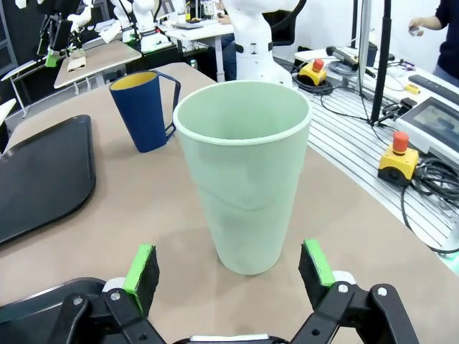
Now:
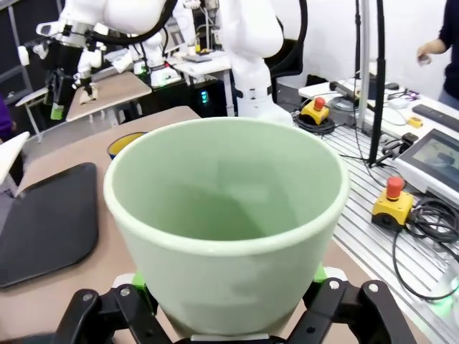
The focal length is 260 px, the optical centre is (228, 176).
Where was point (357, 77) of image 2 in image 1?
[352, 46]
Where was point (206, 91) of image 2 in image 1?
[195, 59]
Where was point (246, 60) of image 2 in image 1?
[247, 16]
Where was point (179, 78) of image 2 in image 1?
[170, 43]
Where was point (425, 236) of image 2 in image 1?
[431, 193]
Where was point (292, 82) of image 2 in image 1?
[283, 53]
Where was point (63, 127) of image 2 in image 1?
[49, 99]
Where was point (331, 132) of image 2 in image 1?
[330, 94]
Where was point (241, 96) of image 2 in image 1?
[241, 51]
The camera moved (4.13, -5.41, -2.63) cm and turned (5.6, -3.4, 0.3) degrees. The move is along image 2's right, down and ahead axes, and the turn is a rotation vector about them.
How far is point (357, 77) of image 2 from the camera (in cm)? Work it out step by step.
Match in image 1: (352, 46)
Lens distortion: too large to triangulate
Estimated depth ~ 121.8 cm
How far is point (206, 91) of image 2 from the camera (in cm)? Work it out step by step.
Match in image 1: (195, 59)
Lens distortion: too large to triangulate
Estimated depth ~ 237.0 cm
